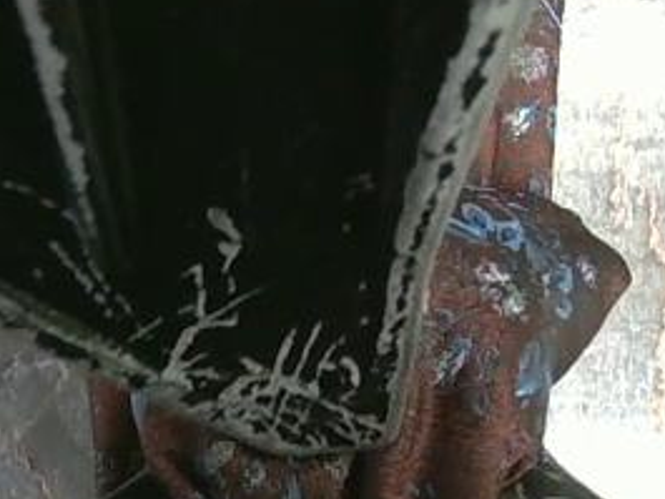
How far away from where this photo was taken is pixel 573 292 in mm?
118

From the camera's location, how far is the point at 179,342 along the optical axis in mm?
81

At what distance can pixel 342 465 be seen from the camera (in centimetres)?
10.4

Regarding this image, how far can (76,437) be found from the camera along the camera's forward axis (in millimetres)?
159

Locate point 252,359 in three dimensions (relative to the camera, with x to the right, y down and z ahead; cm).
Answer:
(-0.7, 1.0, 8.5)

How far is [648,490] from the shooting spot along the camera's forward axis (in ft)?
0.551

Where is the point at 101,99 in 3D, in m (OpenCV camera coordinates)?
(-0.014, -0.009, 0.063)

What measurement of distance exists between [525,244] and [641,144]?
59 millimetres

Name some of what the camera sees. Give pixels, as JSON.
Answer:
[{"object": "rolled maroon tie", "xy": [435, 392]}]

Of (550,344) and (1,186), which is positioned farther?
(550,344)

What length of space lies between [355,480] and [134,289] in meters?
0.040

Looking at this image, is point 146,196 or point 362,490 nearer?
point 146,196

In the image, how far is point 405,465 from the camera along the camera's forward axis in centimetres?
10.6

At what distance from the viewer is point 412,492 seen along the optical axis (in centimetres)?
10.4

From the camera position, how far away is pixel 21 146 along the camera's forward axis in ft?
0.206

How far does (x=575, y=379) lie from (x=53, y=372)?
8.6 centimetres

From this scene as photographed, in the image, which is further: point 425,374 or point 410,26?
point 425,374
